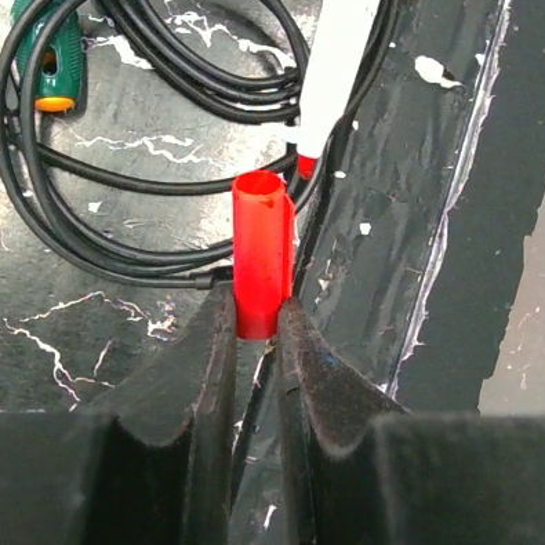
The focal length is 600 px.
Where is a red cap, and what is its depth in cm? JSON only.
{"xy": [261, 203], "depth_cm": 12.2}
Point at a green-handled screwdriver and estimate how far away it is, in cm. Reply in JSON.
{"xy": [54, 66], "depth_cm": 24.5}
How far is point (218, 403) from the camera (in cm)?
8.4
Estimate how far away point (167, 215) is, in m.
0.276
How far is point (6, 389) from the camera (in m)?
0.259
